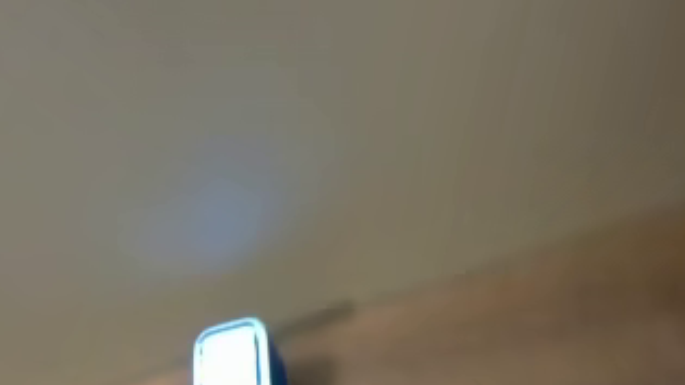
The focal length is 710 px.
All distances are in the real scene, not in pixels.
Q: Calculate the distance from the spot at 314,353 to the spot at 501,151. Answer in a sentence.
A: The Euclidean distance from the spot at 314,353 to the spot at 501,151 measures 30.6 cm.
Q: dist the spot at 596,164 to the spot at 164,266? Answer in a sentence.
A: The straight-line distance between the spot at 596,164 and the spot at 164,266 is 46.7 cm.
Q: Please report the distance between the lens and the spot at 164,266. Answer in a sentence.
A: The spot at 164,266 appears at a camera distance of 77.8 cm.
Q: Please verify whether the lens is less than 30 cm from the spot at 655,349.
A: no
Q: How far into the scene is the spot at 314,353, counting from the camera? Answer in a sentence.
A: Measured from the camera, the spot at 314,353 is 81.2 cm away.
